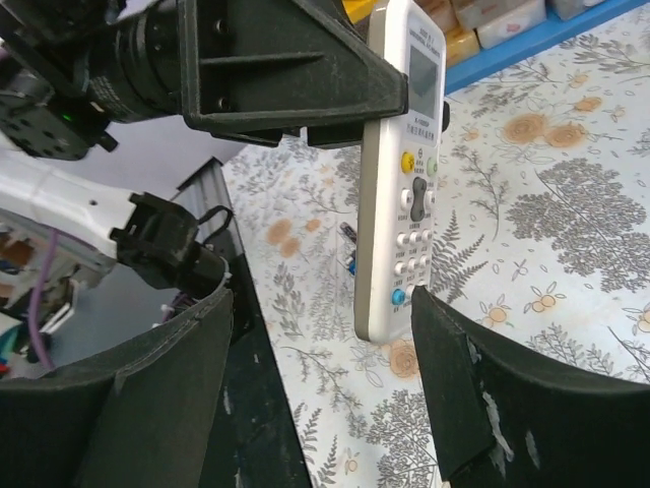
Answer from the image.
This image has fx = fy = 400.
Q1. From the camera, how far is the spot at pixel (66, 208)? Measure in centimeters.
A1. approximately 39.0 centimeters

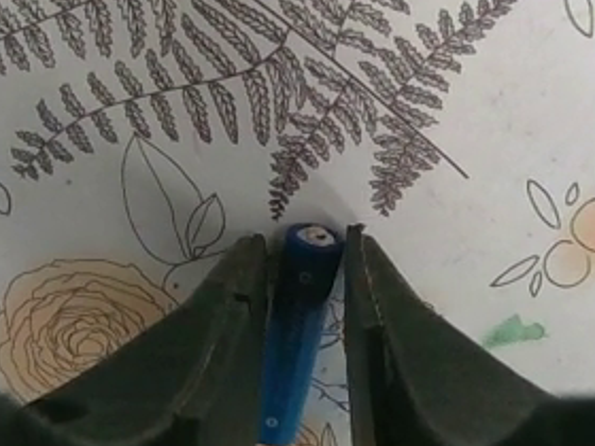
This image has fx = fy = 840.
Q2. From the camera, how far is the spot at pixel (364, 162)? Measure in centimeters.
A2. approximately 14.6 centimeters

